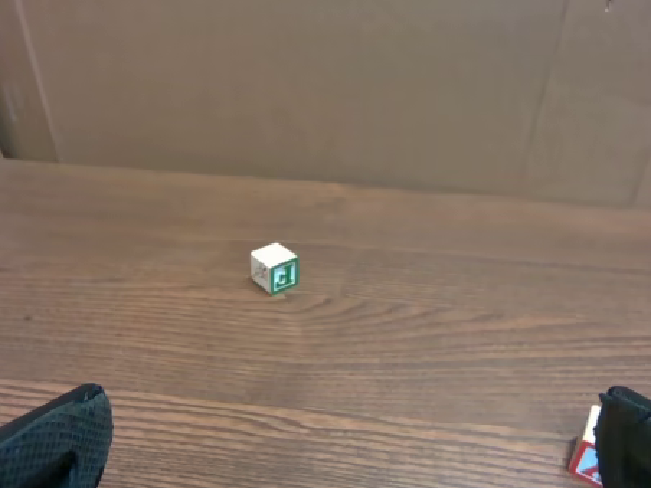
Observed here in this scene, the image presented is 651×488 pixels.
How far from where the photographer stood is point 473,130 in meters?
0.573

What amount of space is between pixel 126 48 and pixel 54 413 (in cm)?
62.7

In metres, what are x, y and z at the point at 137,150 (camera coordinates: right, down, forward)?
(-0.264, -0.132, 0.670)

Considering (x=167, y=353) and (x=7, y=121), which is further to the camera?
(x=7, y=121)

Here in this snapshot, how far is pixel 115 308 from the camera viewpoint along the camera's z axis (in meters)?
0.392

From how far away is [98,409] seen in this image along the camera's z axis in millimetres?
87

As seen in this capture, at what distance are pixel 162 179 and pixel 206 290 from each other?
0.274 meters

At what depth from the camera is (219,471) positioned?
0.266 meters

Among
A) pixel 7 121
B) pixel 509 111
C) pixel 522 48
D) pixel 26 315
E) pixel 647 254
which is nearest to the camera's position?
pixel 26 315

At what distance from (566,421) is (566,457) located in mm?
29

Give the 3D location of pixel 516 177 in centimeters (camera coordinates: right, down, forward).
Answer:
(24.7, -8.5, 59.2)

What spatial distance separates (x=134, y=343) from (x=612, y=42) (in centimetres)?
56.8

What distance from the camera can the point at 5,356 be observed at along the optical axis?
1.127 ft

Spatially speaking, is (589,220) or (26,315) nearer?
(26,315)

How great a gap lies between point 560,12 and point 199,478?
1.821 feet

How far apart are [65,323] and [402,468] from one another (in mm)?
279

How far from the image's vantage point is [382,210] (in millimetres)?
555

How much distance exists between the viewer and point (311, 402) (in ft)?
1.013

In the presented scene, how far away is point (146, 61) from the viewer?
606mm

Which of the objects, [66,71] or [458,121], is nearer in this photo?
[458,121]

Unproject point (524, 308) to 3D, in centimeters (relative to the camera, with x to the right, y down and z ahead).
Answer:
(17.3, 5.6, 39.6)

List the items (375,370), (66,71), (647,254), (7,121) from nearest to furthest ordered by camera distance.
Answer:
(375,370)
(647,254)
(66,71)
(7,121)

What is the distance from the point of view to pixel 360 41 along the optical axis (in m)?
0.546
